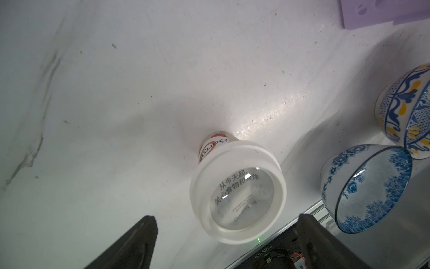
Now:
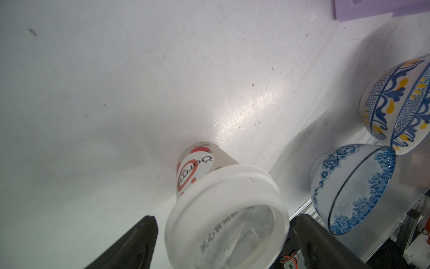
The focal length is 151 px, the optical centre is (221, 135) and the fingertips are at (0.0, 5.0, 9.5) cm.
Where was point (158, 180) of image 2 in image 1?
[183, 159]
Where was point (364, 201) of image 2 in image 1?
[380, 205]
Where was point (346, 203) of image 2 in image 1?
[360, 206]
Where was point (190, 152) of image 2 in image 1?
[210, 137]
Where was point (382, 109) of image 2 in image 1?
[395, 110]
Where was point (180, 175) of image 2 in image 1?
[202, 153]
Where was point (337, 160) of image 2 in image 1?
[346, 157]
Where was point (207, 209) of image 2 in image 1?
[219, 165]
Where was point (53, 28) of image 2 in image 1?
[125, 43]
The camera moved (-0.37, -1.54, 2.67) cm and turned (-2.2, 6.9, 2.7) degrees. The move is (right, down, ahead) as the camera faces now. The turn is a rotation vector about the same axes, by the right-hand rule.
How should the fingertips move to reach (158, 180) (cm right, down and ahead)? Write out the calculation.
Match in image 1: (183, 159)
Lens distortion: small
Corrected for the turn = (183, 159) rotated by (2.2, -6.9, -2.7) degrees = (164, 156)
Shift in y = 156 - 180 = -24 px
Pixels from centre = 156 - 135 = 21 px
Depth = (focal length · move down - pixels from centre · move ahead) / shift = (151 · (-1.54) - 21 · 2.67) / (-24) = (-232.54 - 56.07) / (-24) = -288.61 / (-24) = 12.0 cm
Right of the camera ≈ -5.1 cm
Down from the camera ≈ 3.4 cm
Offset = (right, down, depth) - fingertips = (-5.1, 3.4, 12.0) - (0.0, 5.0, 9.5) = (-5.1, -1.6, 2.5) cm
Between the fingers? no
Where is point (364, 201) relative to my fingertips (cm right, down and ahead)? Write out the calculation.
Match in image 1: (380, 205)
Lens distortion: small
Corrected for the turn = (380, 205) rotated by (2.2, -6.9, -2.7) degrees = (346, 185)
Shift in x = 346 - 364 = -18 px
Pixels from centre = 346 - 221 = 125 px
Depth = (focal length · move right - pixels from centre · move ahead) / shift = (151 · (-0.37) - 125 · 2.67) / (-18) = (-55.87 - 333.75) / (-18) = -389.62 / (-18) = 21.6 cm
Right of the camera ≈ 20.6 cm
Down from the camera ≈ 9.0 cm
Offset = (right, down, depth) - fingertips = (20.6, 9.0, 21.6) - (0.0, 5.0, 9.5) = (20.6, 4.0, 12.1) cm
Between the fingers? no
